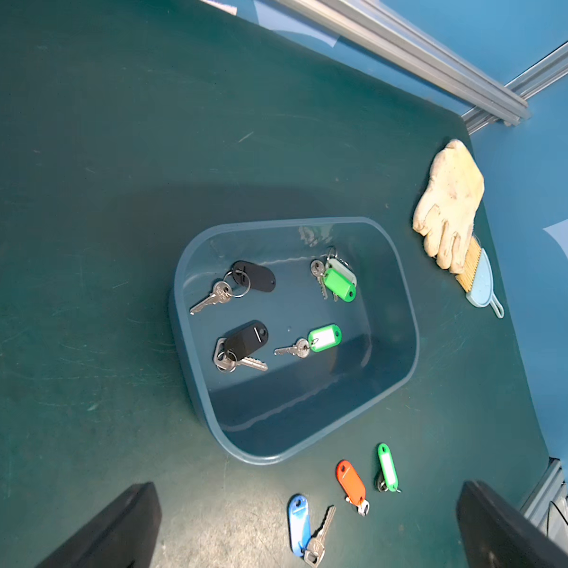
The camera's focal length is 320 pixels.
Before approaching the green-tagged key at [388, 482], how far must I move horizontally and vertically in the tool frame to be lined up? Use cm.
right: 8.9, down: 24.8
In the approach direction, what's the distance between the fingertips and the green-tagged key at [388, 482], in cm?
17.2
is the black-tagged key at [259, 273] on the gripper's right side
no
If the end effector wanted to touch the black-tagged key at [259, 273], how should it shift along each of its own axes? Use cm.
left: 4.9, down: 3.0, forward: 22.2
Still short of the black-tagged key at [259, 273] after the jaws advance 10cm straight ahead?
yes
